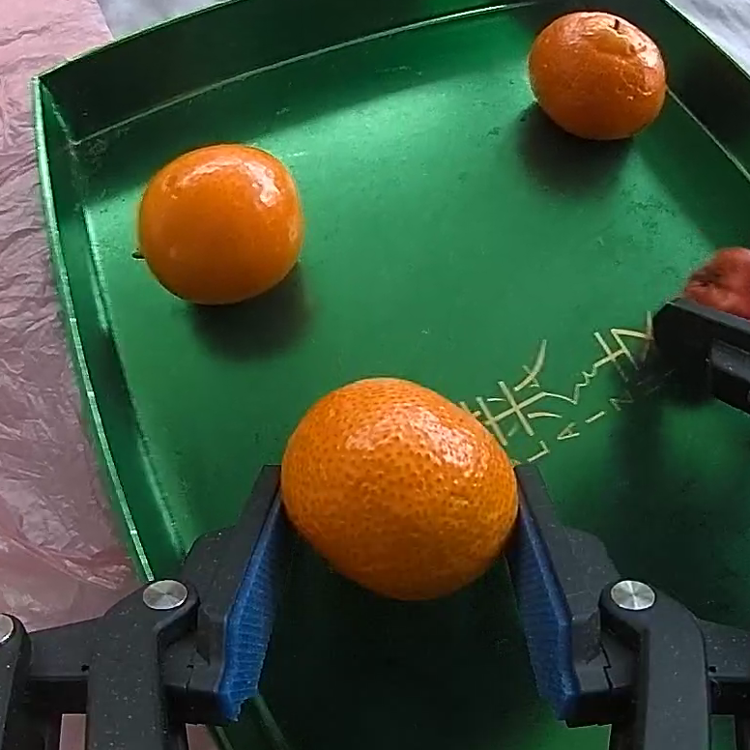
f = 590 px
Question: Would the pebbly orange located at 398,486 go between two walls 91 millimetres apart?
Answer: Yes

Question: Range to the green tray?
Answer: About 132 millimetres from the camera.

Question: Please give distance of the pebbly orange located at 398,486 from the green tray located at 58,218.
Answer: That's roughly 109 millimetres.

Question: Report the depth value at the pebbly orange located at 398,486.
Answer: 90 millimetres, roughly.

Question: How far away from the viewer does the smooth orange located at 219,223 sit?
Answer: I'd estimate 128 millimetres.

